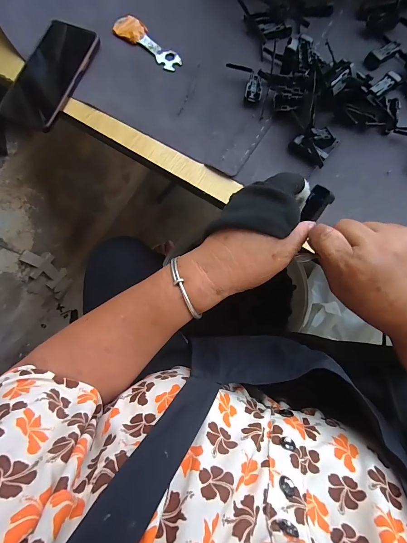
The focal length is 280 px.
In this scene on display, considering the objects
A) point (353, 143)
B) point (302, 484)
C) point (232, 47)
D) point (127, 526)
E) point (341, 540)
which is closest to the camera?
point (127, 526)

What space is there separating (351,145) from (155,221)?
2.076 ft

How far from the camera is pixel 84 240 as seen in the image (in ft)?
2.613

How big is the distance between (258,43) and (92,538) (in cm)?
53.7

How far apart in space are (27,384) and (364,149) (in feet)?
1.467

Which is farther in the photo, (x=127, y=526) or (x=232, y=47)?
(x=232, y=47)

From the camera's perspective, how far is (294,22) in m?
0.400

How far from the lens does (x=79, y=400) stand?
0.745 ft

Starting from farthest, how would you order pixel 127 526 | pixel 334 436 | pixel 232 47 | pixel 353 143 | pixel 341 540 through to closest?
pixel 232 47
pixel 353 143
pixel 334 436
pixel 341 540
pixel 127 526

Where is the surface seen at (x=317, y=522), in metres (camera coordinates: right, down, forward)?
(0.076, 0.166, 0.187)

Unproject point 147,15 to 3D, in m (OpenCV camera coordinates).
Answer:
(-0.083, -0.381, 0.418)

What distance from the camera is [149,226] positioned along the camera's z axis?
89.4cm

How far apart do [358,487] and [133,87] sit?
0.506 meters

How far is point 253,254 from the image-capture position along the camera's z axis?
0.230 meters

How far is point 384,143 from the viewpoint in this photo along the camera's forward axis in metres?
0.363

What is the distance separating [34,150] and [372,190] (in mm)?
554

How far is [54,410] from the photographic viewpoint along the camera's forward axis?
208 mm

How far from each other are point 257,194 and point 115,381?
21.3 cm

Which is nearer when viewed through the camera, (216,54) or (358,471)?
(358,471)

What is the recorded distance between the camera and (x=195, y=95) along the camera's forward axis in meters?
0.382

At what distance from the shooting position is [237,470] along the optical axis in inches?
7.29

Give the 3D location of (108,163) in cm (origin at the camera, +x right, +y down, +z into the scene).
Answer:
(-23.5, -26.7, 69.6)

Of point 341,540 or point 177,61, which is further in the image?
point 177,61
